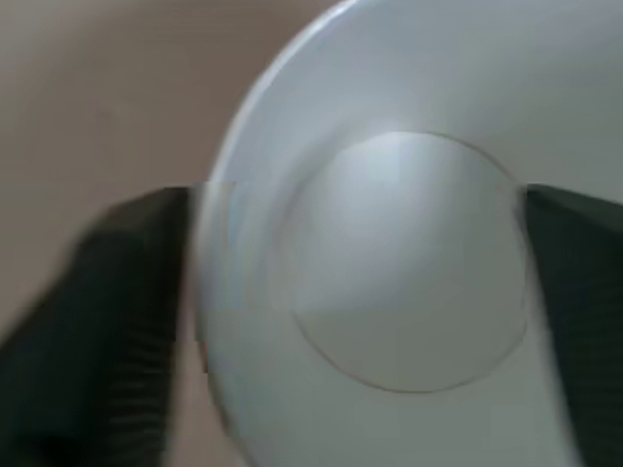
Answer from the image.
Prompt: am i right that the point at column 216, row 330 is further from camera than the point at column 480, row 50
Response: No.

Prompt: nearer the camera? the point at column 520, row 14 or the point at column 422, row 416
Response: The point at column 520, row 14.

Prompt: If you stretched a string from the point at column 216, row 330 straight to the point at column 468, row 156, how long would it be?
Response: About 8.1 centimeters.

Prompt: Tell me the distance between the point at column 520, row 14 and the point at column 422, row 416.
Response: About 6.9 centimeters.

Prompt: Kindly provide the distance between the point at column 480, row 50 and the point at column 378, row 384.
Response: About 6.4 centimeters.

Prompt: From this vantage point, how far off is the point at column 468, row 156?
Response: About 15.1 centimeters.

